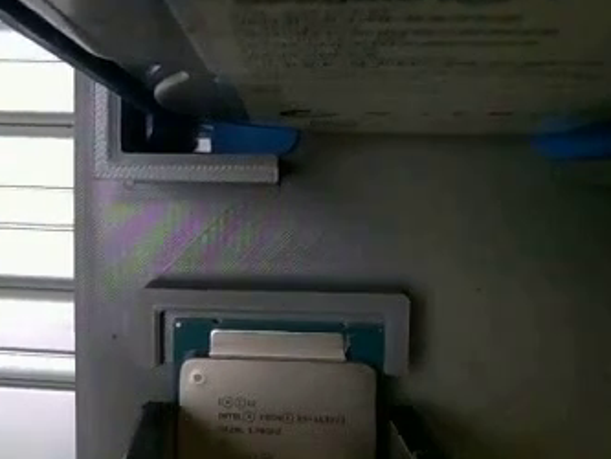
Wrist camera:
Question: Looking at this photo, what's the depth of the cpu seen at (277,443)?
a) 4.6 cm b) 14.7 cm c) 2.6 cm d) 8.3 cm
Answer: b

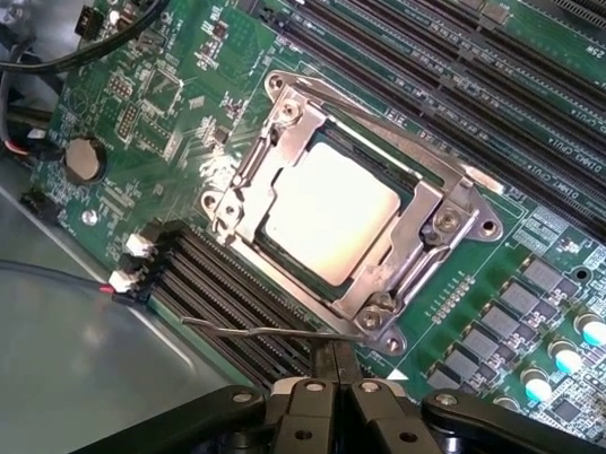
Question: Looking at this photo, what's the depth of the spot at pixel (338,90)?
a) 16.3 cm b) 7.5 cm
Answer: a

